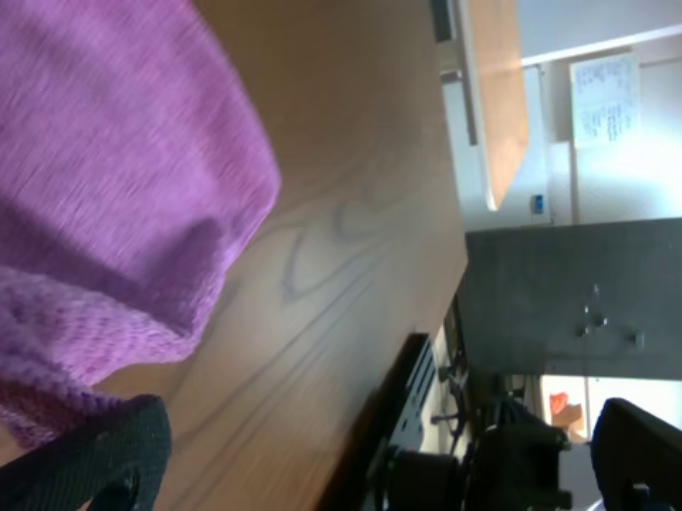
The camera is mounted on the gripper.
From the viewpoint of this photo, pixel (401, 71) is 22.8 inches away.
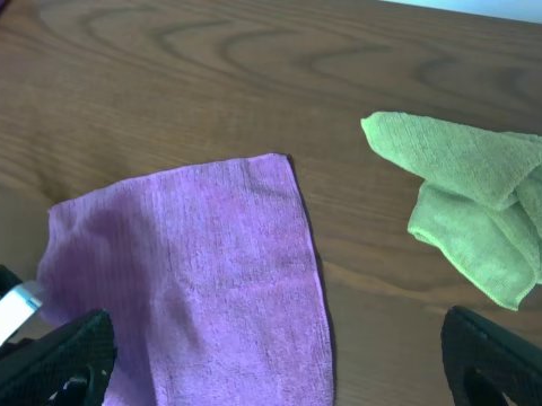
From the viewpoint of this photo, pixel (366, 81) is 16.8 inches away.
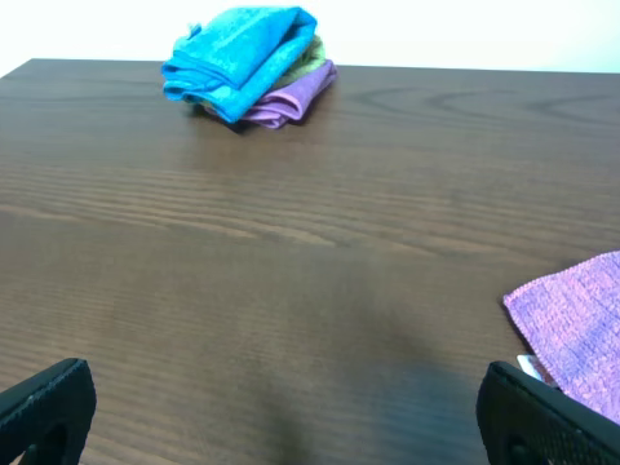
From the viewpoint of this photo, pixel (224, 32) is 16.5 inches away.
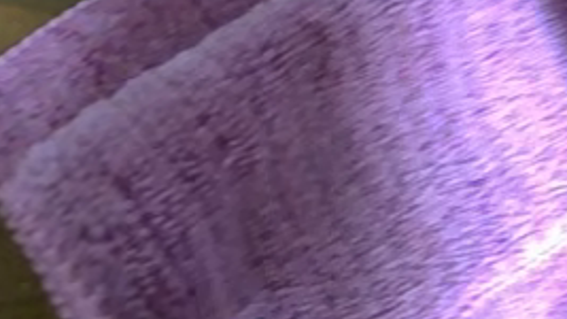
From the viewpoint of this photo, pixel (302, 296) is 4.7 inches away.
